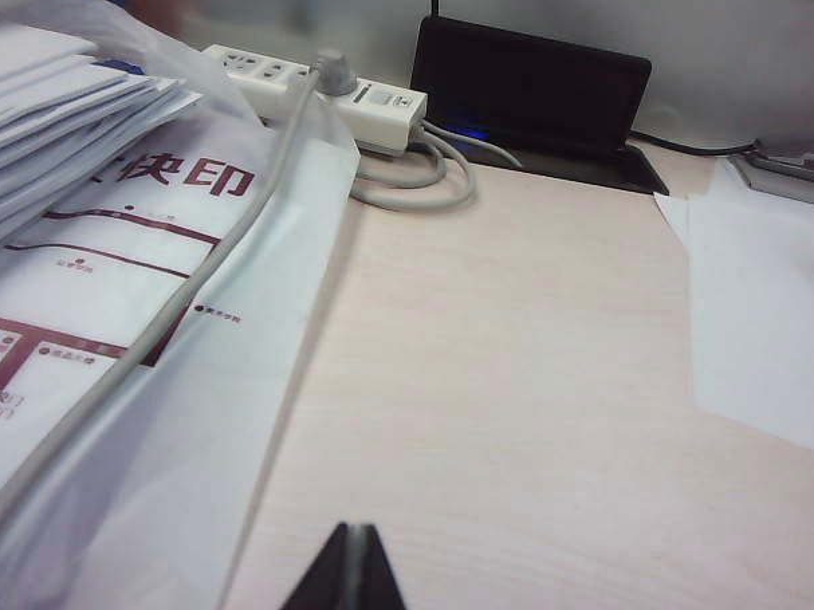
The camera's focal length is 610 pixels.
### What's the forward offset of the white power strip at (381, 113) from the fingertips along the tool axis in cm?
Still 41.5 cm.

